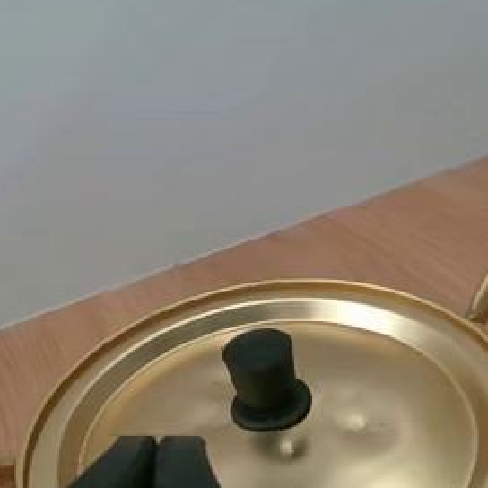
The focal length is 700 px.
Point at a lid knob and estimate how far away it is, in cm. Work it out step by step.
Location: (271, 399)
Opposite edges: (259, 328), (275, 429)
Span in pixels = sqrt((275 - 259)^2 + (429 - 328)^2) = 102 px
Actual span ≈ 3.2 cm
Depth = focal length * actual span / span in pixels = 700 * 3.2 / 102 = 22.0 cm
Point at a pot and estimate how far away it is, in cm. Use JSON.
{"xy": [388, 444], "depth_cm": 20.9}
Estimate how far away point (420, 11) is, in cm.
50.0
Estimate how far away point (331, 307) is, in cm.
28.4
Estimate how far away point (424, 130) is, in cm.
54.1
